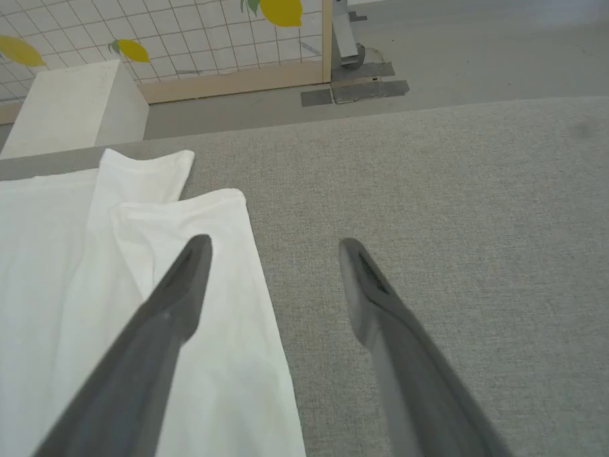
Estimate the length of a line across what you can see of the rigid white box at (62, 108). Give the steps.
Physical size ≈ 27.2 cm
Opposite edges: (18, 115), (143, 97)
Size in the image = √((143 − 18)² + (115 − 97)²) = 126 px
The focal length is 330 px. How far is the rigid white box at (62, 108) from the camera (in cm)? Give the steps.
Depth = focal length × physical size / size in the image = 330 × 27.2 / 126 = 71.2 cm
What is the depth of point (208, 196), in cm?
26.8
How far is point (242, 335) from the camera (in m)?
0.21
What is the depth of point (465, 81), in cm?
72.9
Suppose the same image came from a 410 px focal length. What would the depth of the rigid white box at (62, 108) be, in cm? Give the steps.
Depth = focal length × physical size / size in the image = 410 × 27.2 / 126 = 88.5 cm
